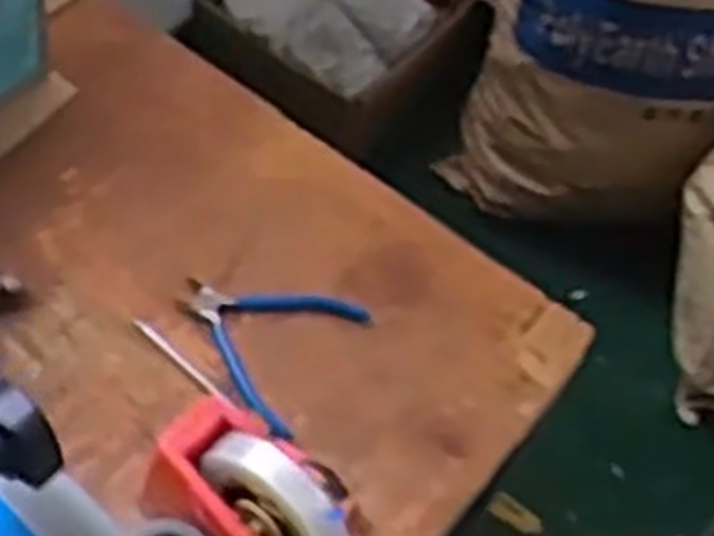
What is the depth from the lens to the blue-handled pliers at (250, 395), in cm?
100.4
